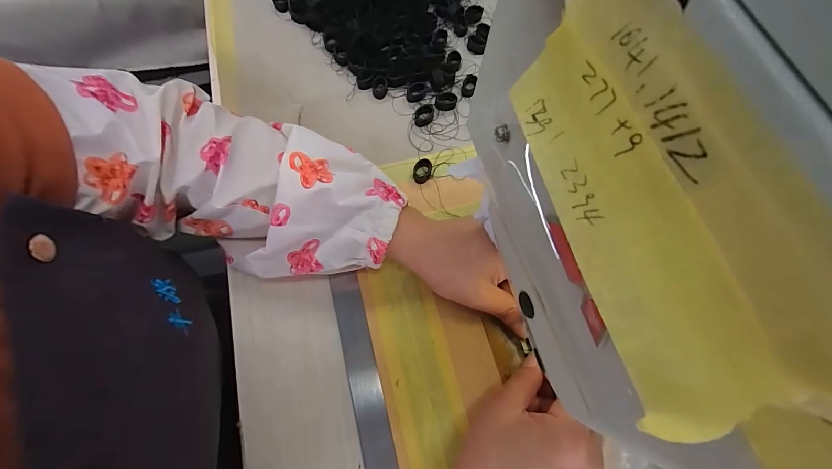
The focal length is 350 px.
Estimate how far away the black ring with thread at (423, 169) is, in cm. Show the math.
Edge pixels: (422, 158), (422, 184)
Real size ≈ 2.2 cm
Size in the image = 184 - 158 = 26 px
Distance = focal length × real size / size in the image = 350 × 2.2 / 26 = 29.6 cm
